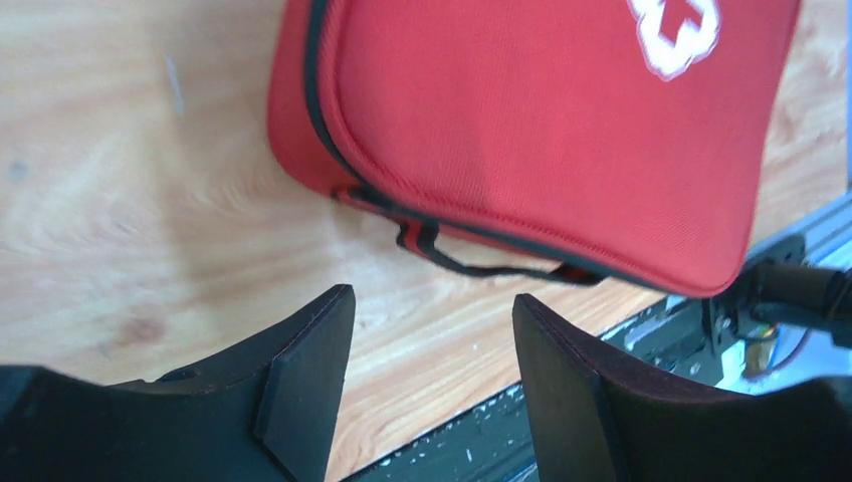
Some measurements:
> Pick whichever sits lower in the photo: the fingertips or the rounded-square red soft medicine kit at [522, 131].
The fingertips are lower in the photo.
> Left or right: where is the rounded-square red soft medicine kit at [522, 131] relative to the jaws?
From what I can see, right.
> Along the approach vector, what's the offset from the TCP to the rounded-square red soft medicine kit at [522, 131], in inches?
1.6in or so.
